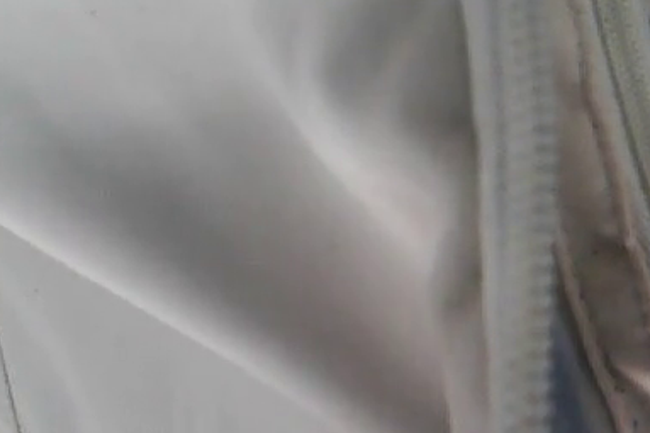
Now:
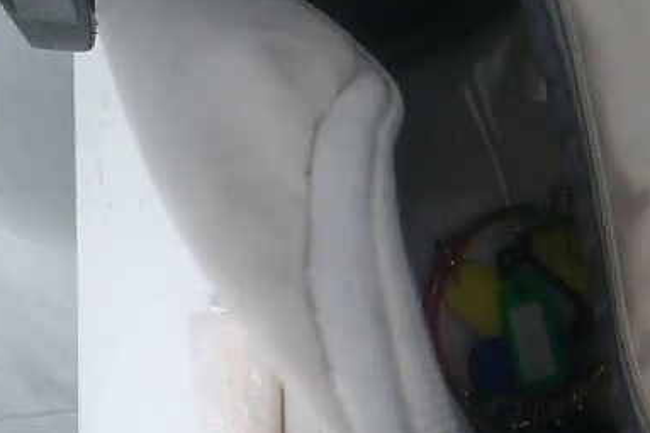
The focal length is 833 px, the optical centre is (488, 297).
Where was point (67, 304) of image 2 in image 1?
out of view
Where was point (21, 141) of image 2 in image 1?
out of view
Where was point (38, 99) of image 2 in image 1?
out of view
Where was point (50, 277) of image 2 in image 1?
out of view
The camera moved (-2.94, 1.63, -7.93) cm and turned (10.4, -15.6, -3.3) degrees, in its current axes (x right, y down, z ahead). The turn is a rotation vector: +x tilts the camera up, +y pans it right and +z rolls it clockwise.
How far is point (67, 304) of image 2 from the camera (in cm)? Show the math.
Match in image 1: out of view, so can't triangulate
Estimated depth: about 69.2 cm
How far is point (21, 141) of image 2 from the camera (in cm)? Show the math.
Match in image 1: out of view, so can't triangulate
Estimated depth: about 65.2 cm
